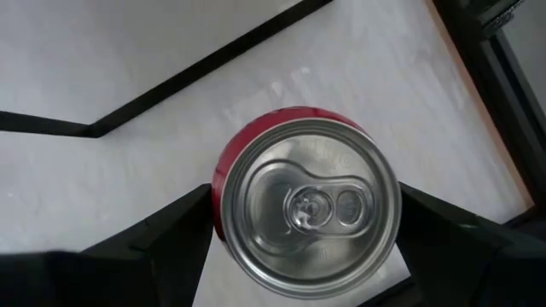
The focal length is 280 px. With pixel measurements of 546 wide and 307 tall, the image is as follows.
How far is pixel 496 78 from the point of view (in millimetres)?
208

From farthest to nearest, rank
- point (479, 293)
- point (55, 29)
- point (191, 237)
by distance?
point (55, 29) → point (191, 237) → point (479, 293)

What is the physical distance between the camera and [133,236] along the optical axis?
0.217ft

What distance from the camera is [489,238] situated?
0.06m

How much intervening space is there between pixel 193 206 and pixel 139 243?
23 millimetres

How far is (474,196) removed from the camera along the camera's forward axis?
211 millimetres

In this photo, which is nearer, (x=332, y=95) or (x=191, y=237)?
(x=191, y=237)

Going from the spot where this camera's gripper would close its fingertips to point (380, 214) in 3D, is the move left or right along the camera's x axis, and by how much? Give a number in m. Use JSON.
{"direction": "right", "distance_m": 0.025}

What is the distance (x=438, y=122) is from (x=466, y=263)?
172mm

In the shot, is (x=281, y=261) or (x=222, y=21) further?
(x=222, y=21)

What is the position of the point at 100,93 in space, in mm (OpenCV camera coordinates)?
(-123, -43, 194)

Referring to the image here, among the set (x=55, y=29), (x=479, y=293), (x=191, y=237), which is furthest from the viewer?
(x=55, y=29)

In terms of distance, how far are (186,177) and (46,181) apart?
0.10 meters

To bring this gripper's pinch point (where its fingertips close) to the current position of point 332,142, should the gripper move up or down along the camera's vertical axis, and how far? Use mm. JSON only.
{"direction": "up", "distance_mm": 22}

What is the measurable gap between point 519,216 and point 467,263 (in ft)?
0.69

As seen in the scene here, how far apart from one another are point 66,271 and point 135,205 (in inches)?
6.84

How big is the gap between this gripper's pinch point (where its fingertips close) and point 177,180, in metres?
0.12

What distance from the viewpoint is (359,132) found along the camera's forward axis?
9.1 cm

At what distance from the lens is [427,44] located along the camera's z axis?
206mm

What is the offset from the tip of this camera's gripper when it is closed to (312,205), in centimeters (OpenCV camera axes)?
(0.2, -0.2, -1.9)

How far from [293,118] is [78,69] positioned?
0.18m

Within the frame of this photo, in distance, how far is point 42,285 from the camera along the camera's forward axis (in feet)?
0.12

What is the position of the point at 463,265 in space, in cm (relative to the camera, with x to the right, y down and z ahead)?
(4.5, 2.7, 6.5)

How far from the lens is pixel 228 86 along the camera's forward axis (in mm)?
199

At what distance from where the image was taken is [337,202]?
9.1 centimetres

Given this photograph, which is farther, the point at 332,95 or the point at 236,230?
the point at 332,95

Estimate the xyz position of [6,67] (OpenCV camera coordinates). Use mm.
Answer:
(-185, -60, 190)
